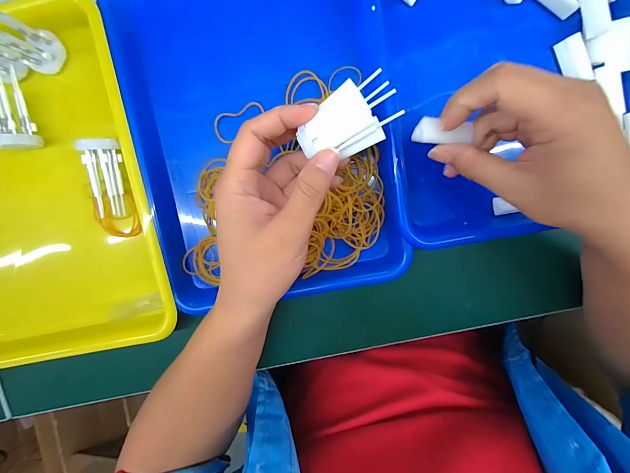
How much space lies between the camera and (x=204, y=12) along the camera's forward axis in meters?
0.326

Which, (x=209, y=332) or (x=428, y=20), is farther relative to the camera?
(x=428, y=20)

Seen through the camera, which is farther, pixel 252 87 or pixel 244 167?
pixel 252 87

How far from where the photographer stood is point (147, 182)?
0.312 meters

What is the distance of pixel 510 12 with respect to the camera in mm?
306

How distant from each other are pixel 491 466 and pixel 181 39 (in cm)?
47.0

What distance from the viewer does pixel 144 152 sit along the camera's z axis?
1.022 ft

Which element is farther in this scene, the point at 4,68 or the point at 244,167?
the point at 4,68

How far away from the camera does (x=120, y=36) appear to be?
0.988 feet

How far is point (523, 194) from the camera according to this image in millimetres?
226

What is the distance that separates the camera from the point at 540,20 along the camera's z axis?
0.303m

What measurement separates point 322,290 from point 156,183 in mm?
196

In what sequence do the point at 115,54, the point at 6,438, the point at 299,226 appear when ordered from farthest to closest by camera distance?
the point at 6,438 → the point at 115,54 → the point at 299,226

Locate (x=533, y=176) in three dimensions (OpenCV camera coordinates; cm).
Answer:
(14.7, -4.0, 21.5)

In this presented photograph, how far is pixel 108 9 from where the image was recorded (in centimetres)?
29.4

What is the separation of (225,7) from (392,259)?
0.309m

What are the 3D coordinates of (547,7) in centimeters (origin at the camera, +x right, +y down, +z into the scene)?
(21.6, -21.2, 29.6)

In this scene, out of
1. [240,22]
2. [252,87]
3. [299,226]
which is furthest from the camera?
[252,87]

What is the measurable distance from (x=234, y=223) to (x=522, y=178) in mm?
202

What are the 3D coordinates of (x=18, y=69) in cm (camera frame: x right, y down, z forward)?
(-28.3, -16.0, 31.2)

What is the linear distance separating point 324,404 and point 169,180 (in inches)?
11.42

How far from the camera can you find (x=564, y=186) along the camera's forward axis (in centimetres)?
21.0

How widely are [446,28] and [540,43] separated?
0.298 ft
